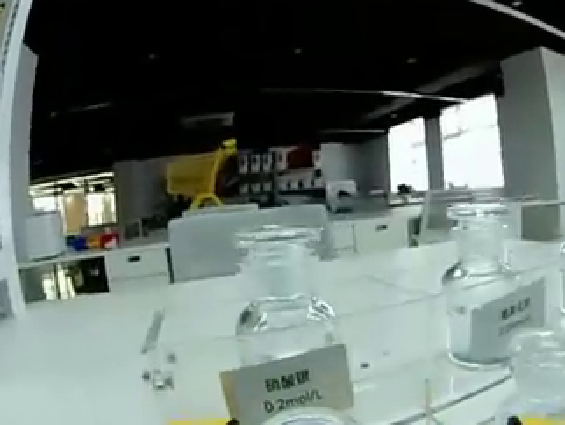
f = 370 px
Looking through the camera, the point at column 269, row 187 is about 5.48 m away.
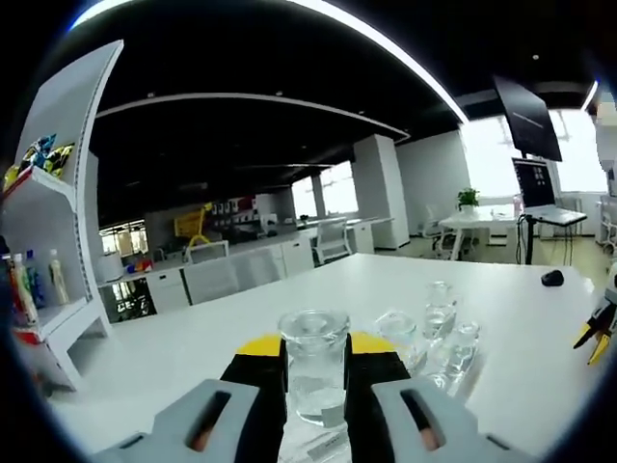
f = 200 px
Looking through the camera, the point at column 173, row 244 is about 3.95 m away.
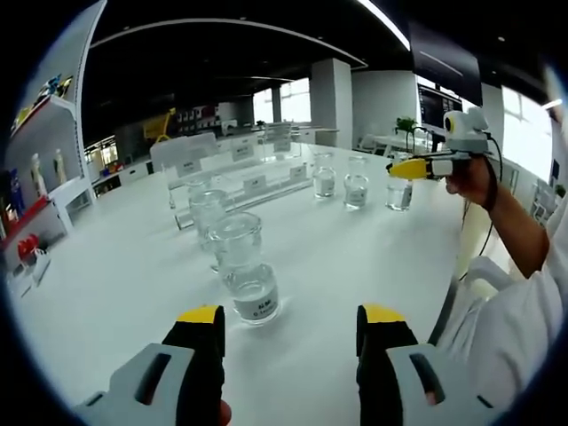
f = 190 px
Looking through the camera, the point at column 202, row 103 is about 4.27 m away.
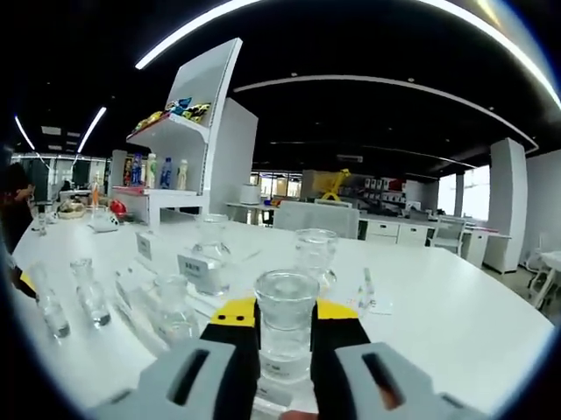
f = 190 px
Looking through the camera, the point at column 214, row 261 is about 0.17 m away.
